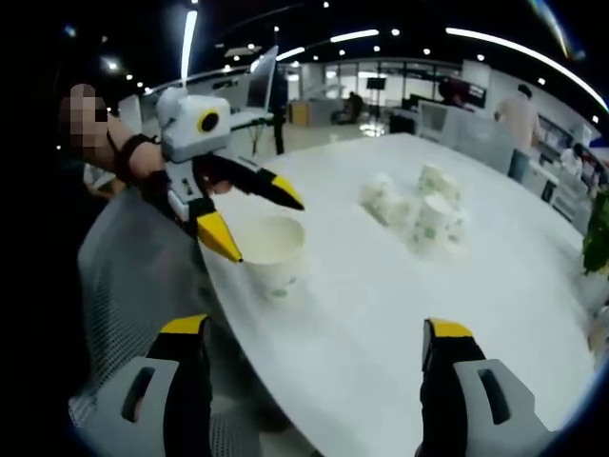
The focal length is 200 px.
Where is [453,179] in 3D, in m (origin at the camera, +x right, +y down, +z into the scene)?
(0.282, -0.107, 0.330)

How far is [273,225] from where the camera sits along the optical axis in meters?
0.210

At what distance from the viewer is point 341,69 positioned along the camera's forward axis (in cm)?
450.0

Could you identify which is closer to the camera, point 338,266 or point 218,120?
point 218,120

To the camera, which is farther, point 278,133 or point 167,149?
point 278,133

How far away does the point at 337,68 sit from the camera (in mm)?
4497

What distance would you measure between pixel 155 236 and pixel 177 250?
0.149 feet

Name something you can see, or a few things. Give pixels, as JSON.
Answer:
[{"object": "grey mesh chair", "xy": [124, 276]}]

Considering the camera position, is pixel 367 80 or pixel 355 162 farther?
pixel 367 80

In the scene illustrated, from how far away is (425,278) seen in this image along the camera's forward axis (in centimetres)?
25.1

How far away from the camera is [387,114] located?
13.719 ft

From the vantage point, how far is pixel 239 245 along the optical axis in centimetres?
18.8

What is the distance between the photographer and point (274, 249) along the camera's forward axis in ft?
0.625

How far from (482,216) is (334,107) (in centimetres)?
533.2

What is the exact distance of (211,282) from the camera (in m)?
0.260

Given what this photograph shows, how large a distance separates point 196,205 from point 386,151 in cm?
73.6

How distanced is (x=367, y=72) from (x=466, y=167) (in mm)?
5672

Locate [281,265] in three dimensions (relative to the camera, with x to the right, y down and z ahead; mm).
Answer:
(-29, 29, 175)
